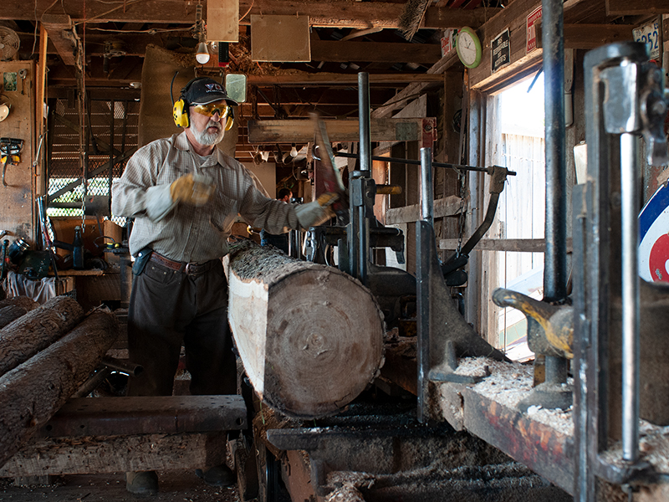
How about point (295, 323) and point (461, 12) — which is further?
point (461, 12)

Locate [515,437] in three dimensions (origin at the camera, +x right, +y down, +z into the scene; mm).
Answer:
(415, 426, 1196)

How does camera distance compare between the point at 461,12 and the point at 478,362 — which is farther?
the point at 461,12

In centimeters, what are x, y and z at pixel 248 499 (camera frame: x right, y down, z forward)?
(-42, 122, 255)

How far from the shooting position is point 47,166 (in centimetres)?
607

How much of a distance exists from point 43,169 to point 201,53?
105 inches

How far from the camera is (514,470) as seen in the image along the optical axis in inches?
64.8

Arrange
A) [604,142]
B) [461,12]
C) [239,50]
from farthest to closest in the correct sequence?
[239,50], [461,12], [604,142]

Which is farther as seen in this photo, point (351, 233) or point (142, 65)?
point (142, 65)

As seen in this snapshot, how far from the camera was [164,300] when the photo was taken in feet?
8.94

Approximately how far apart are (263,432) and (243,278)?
2.15 feet

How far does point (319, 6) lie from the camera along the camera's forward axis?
462 cm

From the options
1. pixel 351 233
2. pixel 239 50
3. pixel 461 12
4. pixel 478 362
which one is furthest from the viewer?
pixel 239 50

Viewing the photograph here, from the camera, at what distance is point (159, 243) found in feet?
8.89

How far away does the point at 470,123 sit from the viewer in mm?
4953

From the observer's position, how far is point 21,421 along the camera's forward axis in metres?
1.66

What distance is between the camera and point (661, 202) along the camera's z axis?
2990 millimetres

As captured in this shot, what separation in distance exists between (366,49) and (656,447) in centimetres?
540

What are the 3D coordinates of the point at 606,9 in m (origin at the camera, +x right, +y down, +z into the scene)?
(1.48, -1.31, 2.83)

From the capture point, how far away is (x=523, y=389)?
1318mm

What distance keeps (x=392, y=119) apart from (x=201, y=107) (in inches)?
135

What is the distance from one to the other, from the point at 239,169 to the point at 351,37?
10.9ft

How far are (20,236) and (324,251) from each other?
4.51m
